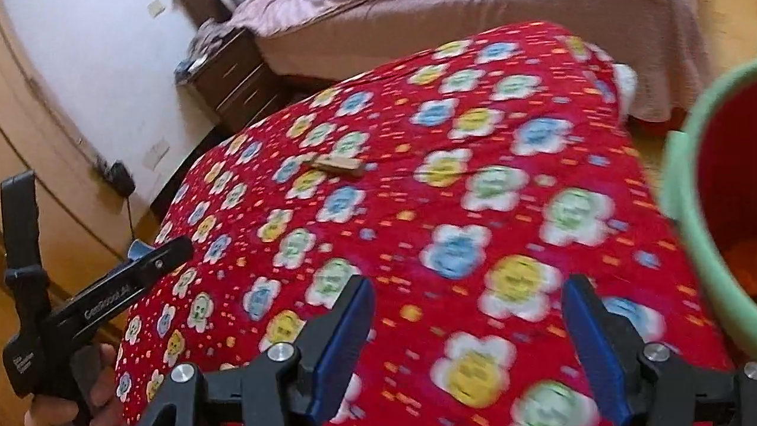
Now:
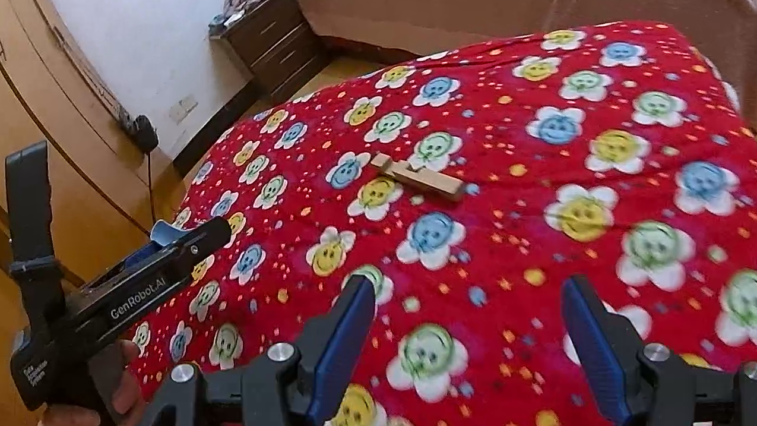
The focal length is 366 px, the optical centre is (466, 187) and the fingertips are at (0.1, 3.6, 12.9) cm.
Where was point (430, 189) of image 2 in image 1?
[343, 171]
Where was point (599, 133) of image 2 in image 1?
[464, 112]
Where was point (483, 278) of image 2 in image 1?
[371, 222]
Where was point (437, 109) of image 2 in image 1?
[354, 115]
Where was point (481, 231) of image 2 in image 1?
[373, 192]
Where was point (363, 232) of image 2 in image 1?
[297, 208]
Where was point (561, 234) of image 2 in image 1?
[426, 185]
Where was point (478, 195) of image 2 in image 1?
[374, 170]
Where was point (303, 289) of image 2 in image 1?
[255, 254]
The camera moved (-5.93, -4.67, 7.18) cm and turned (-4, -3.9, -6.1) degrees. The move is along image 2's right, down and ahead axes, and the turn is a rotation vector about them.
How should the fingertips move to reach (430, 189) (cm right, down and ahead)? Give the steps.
Match in image 1: (343, 171)
Lens distortion: too large to triangulate
Depth ≈ 23.3 cm
Right of the camera = (x − centre x) × depth / focal length = (430 − 466) × 23.3 / 366 = -2.3 cm
Down from the camera = (y − centre y) × depth / focal length = (189 − 187) × 23.3 / 366 = 0.1 cm
Offset = (right, down, depth) − fingertips = (-2.3, 0.1, 23.3) − (0.1, 3.6, 12.9) = (-2.4, -3.5, 10.4) cm
Between the fingers? no
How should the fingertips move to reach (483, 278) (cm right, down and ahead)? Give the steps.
Match in image 1: (371, 222)
Lens distortion: small
Without the rotation = (371, 222) rotated by (4, 3.9, 6.1) degrees = (396, 187)
Shift in y = 187 − 278 = -91 px
Pixels from centre = 187 − 187 = 0 px
Depth = (focal length × move down − pixels from centre × move ahead) / shift = (366 × (-4.67) − 0 × 7.18) / (-91) = (-1709.22 − 0) / (-91) = -1709.22 / (-91) = 18.8 cm
Right of the camera = (x − centre x) × depth / focal length = (483 − 466) × 18.8 / 366 = 0.9 cm
Down from the camera = (y − centre y) × depth / focal length = (278 − 187) × 18.8 / 366 = 4.7 cm
Offset = (right, down, depth) − fingertips = (0.9, 4.7, 18.8) − (0.1, 3.6, 12.9) = (0.8, 1.1, 5.9) cm
Between the fingers? no
